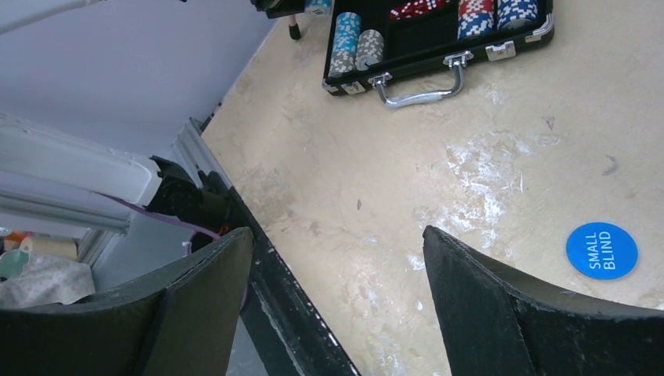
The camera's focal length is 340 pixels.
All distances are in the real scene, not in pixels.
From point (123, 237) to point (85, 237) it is 239 mm.
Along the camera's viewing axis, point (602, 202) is 304 mm out.
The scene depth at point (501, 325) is 77 mm.
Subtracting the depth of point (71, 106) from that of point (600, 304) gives -575 mm.
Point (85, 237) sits 963 mm from the camera.
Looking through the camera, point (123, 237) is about 825 mm away.
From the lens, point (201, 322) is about 95 mm away.
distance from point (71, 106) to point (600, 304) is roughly 810 mm
